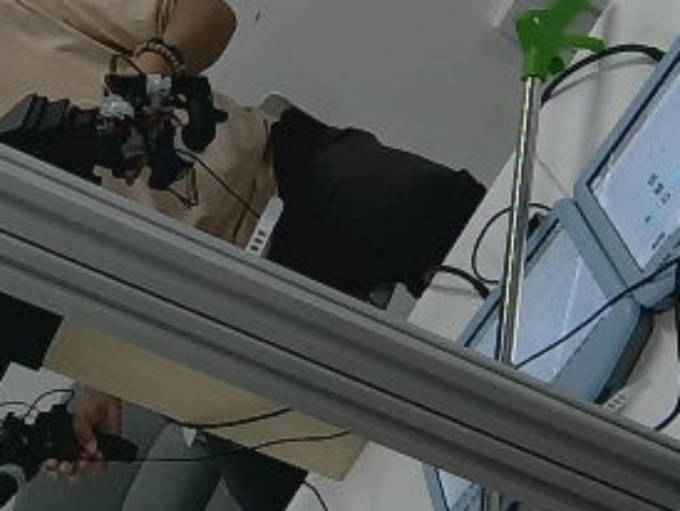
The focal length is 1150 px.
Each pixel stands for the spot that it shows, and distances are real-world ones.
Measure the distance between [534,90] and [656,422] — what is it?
38.3 centimetres

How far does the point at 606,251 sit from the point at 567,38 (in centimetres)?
27.9

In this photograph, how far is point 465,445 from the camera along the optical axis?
0.63 meters

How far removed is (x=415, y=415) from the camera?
24.15 inches

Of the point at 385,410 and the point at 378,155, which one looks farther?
the point at 378,155

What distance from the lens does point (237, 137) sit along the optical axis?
1.70m

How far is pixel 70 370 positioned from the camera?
1305 millimetres

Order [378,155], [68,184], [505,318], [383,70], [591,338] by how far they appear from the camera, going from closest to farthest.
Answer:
[68,184], [591,338], [505,318], [378,155], [383,70]

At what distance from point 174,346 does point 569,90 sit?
816 mm

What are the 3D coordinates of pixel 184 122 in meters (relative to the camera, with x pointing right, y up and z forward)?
(-0.204, 0.174, 1.491)

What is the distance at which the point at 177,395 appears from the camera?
1.34 metres

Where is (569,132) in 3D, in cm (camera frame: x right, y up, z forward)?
(24.4, 13.2, 124.3)

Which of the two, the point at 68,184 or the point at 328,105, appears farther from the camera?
the point at 328,105

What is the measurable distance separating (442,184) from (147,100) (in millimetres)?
416

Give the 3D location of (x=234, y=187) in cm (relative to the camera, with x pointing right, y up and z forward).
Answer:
(-15.5, 10.1, 167.9)

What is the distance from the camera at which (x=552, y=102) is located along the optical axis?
4.301 ft

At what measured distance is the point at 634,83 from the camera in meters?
1.16

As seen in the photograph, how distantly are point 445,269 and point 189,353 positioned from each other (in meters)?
0.75

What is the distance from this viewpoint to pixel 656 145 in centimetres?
103.1

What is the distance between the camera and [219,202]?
1678 millimetres

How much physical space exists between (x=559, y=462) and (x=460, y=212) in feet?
2.82

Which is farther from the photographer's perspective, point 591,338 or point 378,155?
point 378,155

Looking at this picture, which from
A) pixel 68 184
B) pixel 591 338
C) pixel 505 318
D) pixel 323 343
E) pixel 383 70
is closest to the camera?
pixel 68 184
